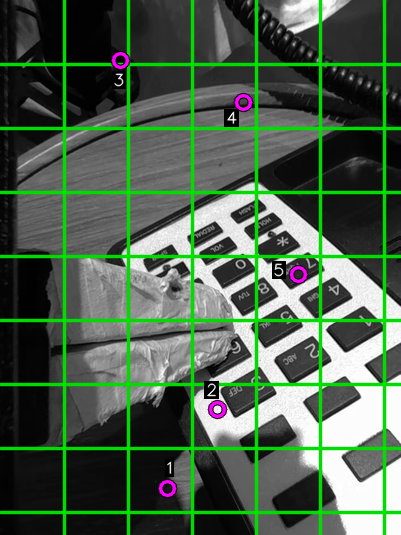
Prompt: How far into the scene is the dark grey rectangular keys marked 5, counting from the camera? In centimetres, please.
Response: 13.1 centimetres

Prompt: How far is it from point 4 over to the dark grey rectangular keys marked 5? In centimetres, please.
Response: 18.3 centimetres

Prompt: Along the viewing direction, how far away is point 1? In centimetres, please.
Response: 13.5 centimetres

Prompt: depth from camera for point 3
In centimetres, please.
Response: 52.9 centimetres

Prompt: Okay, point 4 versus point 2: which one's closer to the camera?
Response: point 2

